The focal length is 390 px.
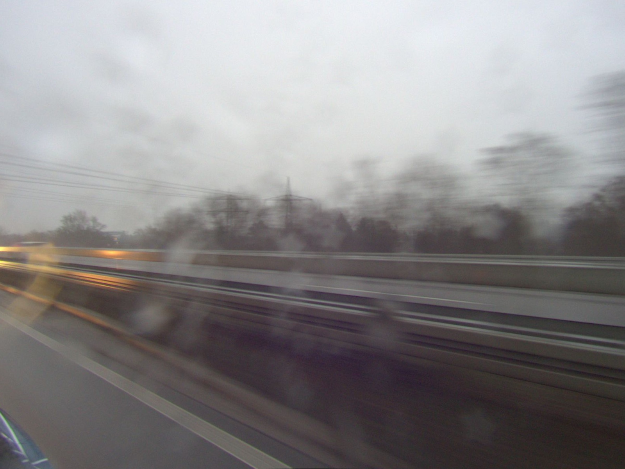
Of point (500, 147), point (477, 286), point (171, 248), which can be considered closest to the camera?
point (477, 286)

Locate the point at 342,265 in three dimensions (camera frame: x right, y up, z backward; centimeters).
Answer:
(33, -33, -421)

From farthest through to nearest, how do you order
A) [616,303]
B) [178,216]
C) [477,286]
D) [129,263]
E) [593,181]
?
1. [178,216]
2. [593,181]
3. [129,263]
4. [477,286]
5. [616,303]

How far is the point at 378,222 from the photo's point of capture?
23.7m

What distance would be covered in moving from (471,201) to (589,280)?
1868cm

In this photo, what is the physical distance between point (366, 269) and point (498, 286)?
1.27 m

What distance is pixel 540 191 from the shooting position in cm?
2158

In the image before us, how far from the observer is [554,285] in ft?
9.25

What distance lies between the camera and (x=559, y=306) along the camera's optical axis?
2828mm

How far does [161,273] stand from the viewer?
7.37 meters

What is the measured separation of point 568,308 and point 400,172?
20.5 meters

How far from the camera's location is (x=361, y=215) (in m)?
25.0

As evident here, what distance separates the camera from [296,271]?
462 cm

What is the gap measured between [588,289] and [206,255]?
1162 inches

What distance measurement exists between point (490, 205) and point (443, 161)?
362cm

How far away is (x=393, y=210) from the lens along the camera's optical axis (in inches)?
901

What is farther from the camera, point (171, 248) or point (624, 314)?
point (171, 248)

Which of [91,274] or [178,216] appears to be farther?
[178,216]

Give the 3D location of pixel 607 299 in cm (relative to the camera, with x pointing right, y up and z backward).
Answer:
(200, -43, -262)

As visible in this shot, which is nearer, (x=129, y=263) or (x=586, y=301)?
(x=586, y=301)

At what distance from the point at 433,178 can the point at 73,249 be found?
17.5 m

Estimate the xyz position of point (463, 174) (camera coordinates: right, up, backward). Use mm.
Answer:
(7926, 3042, -20357)

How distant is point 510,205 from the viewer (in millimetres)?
22775
